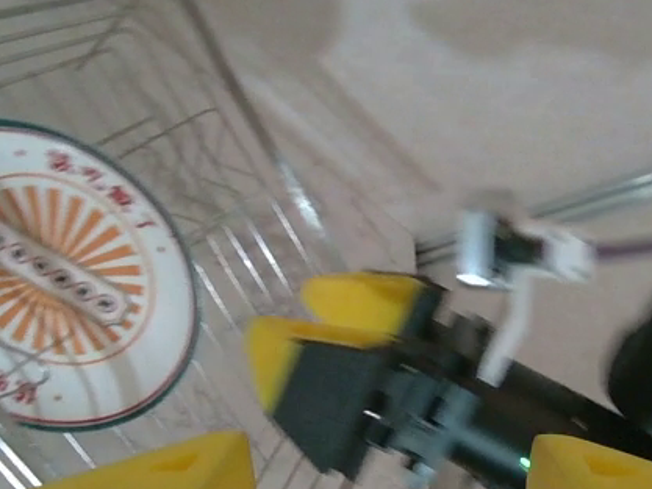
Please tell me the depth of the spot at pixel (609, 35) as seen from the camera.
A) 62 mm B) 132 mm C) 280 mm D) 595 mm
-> D)
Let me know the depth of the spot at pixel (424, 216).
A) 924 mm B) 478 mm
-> A)
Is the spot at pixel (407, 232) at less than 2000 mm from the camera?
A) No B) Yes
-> B)
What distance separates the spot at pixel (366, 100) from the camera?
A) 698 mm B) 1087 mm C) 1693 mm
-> A)
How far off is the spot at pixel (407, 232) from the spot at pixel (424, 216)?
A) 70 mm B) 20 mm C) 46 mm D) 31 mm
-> C)
